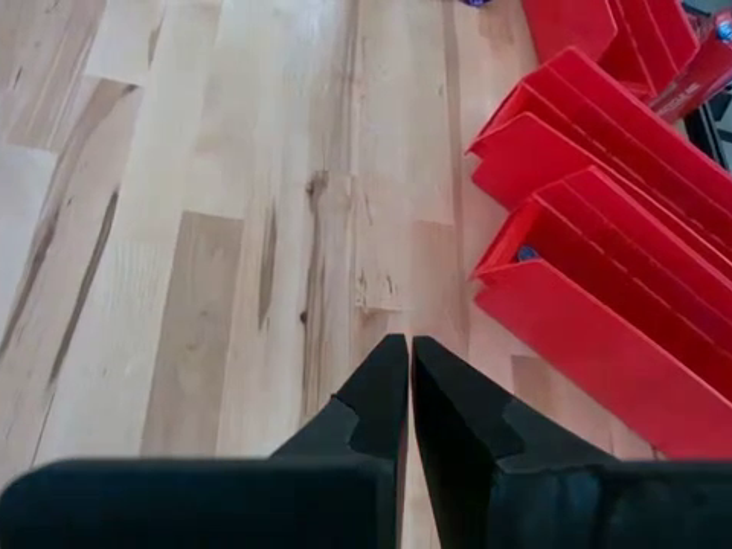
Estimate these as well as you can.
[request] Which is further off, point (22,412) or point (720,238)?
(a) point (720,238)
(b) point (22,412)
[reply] (a) point (720,238)
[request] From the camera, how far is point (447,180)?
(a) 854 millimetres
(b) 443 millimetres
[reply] (b) 443 millimetres
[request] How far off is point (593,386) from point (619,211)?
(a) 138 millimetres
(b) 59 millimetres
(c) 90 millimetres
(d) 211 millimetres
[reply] (a) 138 millimetres
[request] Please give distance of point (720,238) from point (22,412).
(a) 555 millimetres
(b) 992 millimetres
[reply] (a) 555 millimetres
